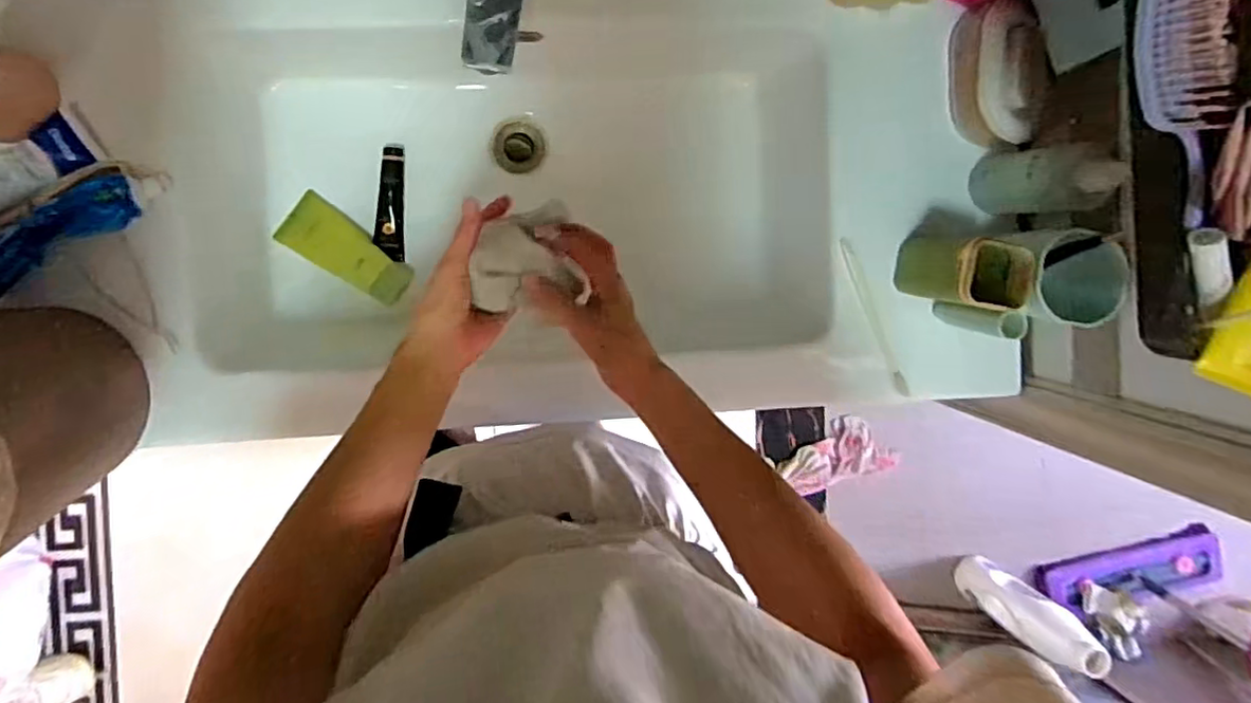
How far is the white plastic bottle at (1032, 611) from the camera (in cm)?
128.7
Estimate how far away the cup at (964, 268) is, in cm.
61.5
